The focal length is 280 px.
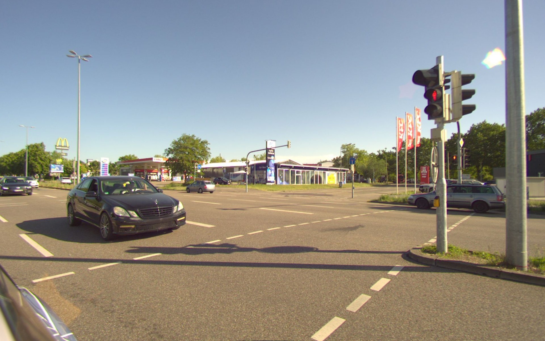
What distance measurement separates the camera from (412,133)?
105 feet

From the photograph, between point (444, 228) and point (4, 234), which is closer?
point (4, 234)

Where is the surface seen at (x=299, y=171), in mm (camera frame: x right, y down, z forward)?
(6422, 361, 57586)

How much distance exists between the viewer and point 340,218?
10450mm

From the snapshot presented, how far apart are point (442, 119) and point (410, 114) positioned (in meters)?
30.4

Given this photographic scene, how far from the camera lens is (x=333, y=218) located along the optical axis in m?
10.6

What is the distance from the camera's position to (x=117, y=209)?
730 centimetres

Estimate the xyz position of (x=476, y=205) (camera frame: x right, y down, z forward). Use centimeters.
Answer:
(1072, 180, 1458)

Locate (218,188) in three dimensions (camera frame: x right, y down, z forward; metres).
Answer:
(-5.29, 1.96, 30.03)

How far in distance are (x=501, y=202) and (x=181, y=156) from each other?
40101mm

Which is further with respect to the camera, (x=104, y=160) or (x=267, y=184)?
(x=104, y=160)

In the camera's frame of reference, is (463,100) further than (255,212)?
No

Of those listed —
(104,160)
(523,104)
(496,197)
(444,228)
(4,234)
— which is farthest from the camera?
(104,160)

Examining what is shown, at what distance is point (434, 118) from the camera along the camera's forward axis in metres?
5.07

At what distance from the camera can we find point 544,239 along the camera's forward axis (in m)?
6.91

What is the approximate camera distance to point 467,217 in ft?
41.0

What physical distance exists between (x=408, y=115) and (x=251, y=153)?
757 inches

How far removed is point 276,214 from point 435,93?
7.76m

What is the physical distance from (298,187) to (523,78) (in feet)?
157

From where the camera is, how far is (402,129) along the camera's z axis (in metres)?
34.1

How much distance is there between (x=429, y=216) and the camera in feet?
40.0

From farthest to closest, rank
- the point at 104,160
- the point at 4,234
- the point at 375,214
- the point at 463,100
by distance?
1. the point at 104,160
2. the point at 375,214
3. the point at 4,234
4. the point at 463,100

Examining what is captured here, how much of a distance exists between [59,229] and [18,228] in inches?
54.1
